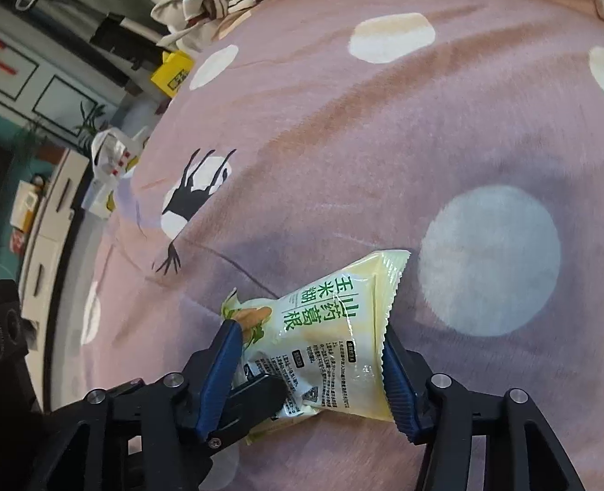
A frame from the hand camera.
Query: How far back from the lens is the point at (x=201, y=304)? No need to be exact. Tell me briefly.
Result: About 17 cm.
Query: Report the point-to-point distance between the point at (x=201, y=304) and the point at (x=434, y=417). No need to be exact. Tell me briefly.
Result: Around 14 cm.
Query: Figure out whether the point at (x=434, y=417) or the point at (x=204, y=84) is nearer the camera. Tell me briefly.
Result: The nearer one is the point at (x=434, y=417).
Query: How far off is the point at (x=301, y=410) from whoever took this picture? No need to be exact. Tell me briefly.
Result: Its depth is about 10 cm.
Query: i need the depth for the point at (x=412, y=142)
No need to be exact. Tell me briefly.
Result: It's about 13 cm away.
Query: Find how much deeper the point at (x=430, y=142) is than the point at (x=234, y=436) in this image. No need to be exact. Tell me briefly.
Result: My estimate is 5 cm.
